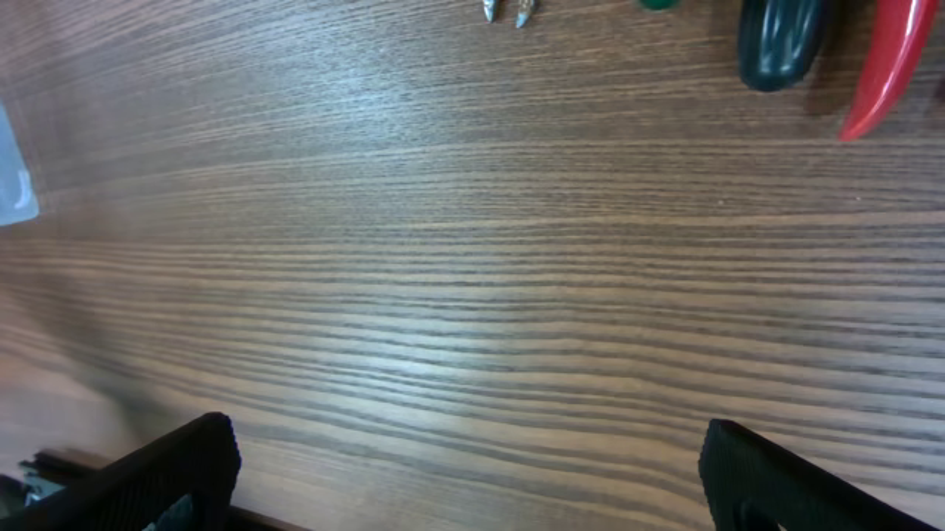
Operator: Suppose the image were accidentally flipped top-to-bottom. On which side of centre would the red handle at pixel (x=886, y=67) then be, left or right?
Robot: Right
Operator: Turning the photo upside down by spinning it 180 degrees, on which side would the black handle at pixel (x=778, y=37) appear, right or left?
Robot: Left
Operator: Viewing the camera frame correctly, on which side of the gripper is the red handle at pixel (x=886, y=67), right or left?
Robot: Right
Operator: Would a small pan to the right move the black handle at pixel (x=778, y=37) closer to the edge of the picture?
Robot: No
